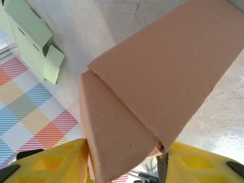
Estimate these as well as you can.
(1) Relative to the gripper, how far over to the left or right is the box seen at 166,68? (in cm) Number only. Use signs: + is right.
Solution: +2.2
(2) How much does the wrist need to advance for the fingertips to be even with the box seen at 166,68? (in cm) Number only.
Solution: 0.8
